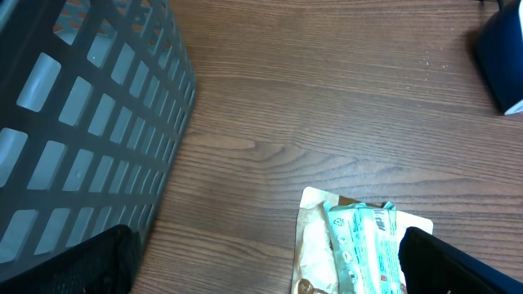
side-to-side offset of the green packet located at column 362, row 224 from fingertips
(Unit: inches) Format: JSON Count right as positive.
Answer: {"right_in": 4.2}
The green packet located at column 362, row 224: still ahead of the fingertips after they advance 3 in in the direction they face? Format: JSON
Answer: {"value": true}
